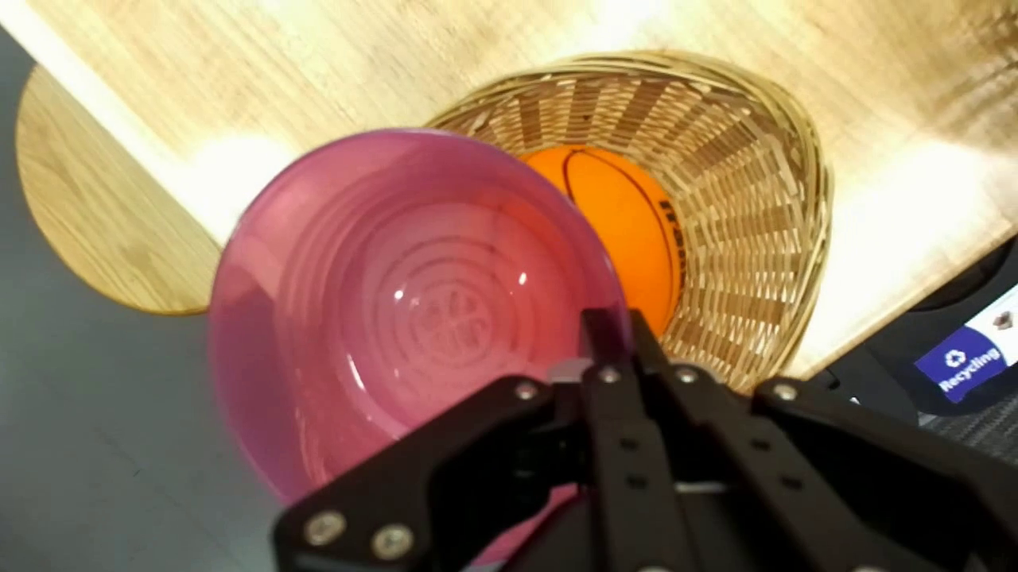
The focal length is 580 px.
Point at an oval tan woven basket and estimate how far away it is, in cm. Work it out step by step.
Location: (680, 112)
Opposite edges: (558, 62), (814, 304)
Size in pixels = sqrt((814 - 558)^2 + (304 - 62)^2) = 352 px
Physical size ≈ 12.3 cm
Depth = focal length * physical size / size in pixels = 580 * 12.3 / 352 = 20.3 cm
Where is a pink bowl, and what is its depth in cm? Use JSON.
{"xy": [415, 267], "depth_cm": 18.7}
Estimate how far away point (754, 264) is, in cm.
22.6
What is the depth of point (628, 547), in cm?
7.1
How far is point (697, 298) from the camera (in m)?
0.256
